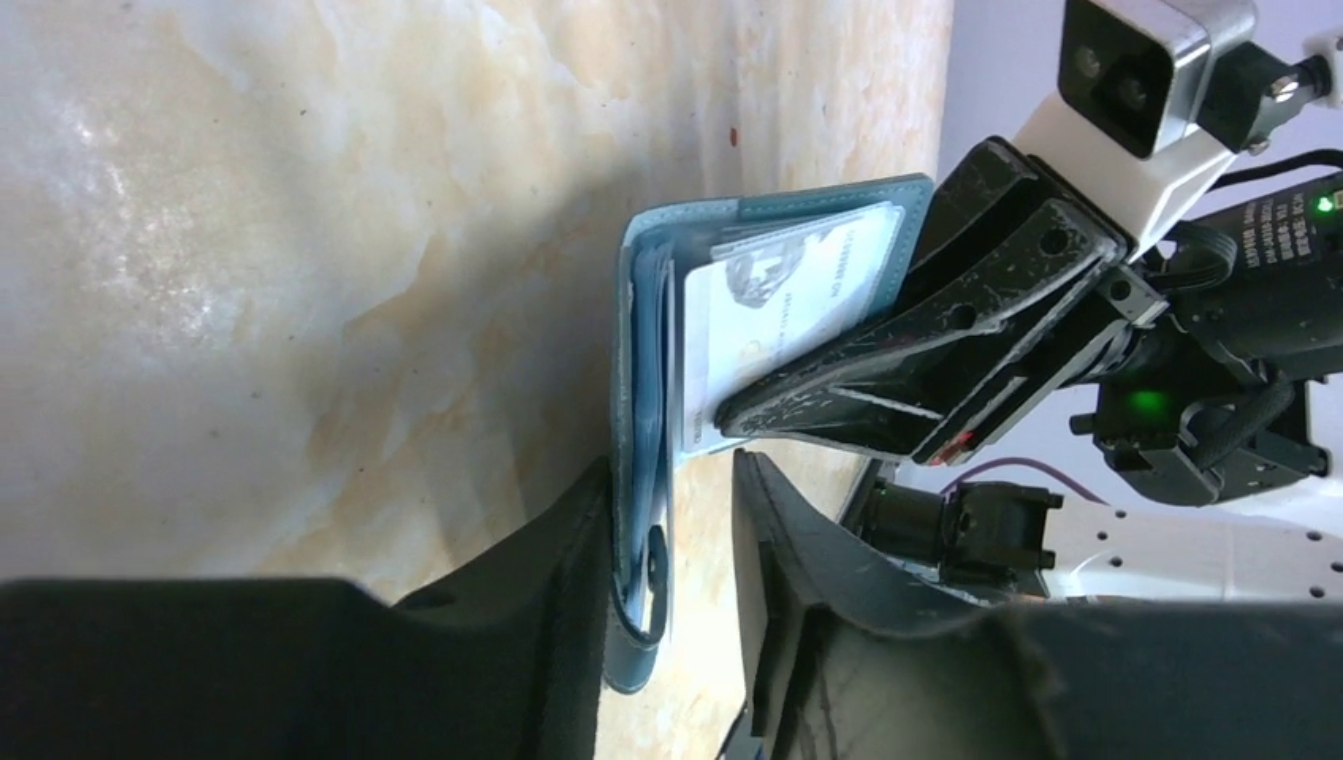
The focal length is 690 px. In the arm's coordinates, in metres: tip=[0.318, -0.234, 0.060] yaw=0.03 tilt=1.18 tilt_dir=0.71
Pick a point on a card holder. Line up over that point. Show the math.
Card holder: pixel (640, 521)
Spot straight below the gripper: (516, 435)
Error right in the picture ≈ -0.005 m (measured parallel to the ground, though from here the point appears right of the landing spot)
Error up in the picture ≈ -0.012 m
Picture right, in the arm's axes = (cos(yaw), sin(yaw)) = (cos(0.03), sin(0.03)) = (1.000, 0.030)
Picture up, in the arm's axes = (-sin(yaw), cos(yaw)) = (-0.030, 1.000)
Move = error right × picture right + error up × picture up = -0.005 × (1.000, 0.030) + (-0.012) × (-0.030, 1.000) = (-0.005, -0.012) m
Goal = tip + move = (0.318, -0.234) + (-0.005, -0.012) = (0.313, -0.246) m
Length of the move = √((-0.005)² + (-0.012)²) = 0.013 m
Lined up before moving (within 0.02 m)? 0.013 < 0.02, so yes
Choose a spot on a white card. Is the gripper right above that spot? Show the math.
White card: pixel (781, 293)
Spot straight below the gripper: (516, 435)
Error right in the picture ≈ 0.047 m
Error up in the picture ≈ 0.034 m
Picture right, in the arm's axes = (cos(yaw), sin(yaw)) = (cos(0.03), sin(0.03)) = (1.000, 0.030)
Picture up, in the arm's axes = (-sin(yaw), cos(yaw)) = (-0.030, 1.000)
Move = error right × picture right + error up × picture up = 0.047 × (1.000, 0.030) + 0.034 × (-0.030, 1.000) = (0.046, 0.035) m
Goal = tip + move = (0.318, -0.234) + (0.046, 0.035) = (0.364, -0.199) m
Length of the move = √(0.046² + 0.035²) = 0.058 m
Lined up (within 0.02 m)? 0.058 ≥ 0.02, so no
